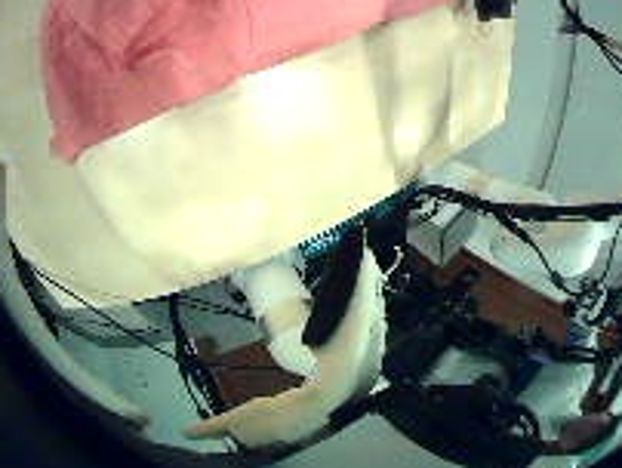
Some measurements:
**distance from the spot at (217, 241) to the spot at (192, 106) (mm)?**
186mm

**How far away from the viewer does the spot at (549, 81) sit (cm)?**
53.1cm

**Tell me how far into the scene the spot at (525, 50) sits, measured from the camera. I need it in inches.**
20.5in

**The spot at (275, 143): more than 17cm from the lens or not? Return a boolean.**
True

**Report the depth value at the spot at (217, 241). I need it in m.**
0.344m

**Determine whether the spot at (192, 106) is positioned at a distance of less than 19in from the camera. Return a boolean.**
True

